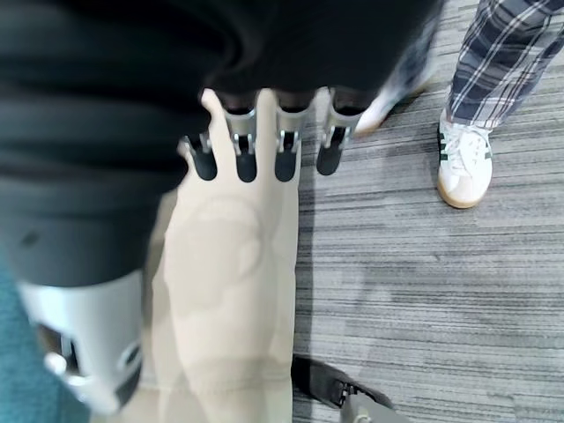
the point at (403, 143) z-depth (inches) = 28.6
range to the point at (420, 233) (inches) = 25.1
more distant of the point at (485, 68) / the point at (520, 237) = point at (520, 237)
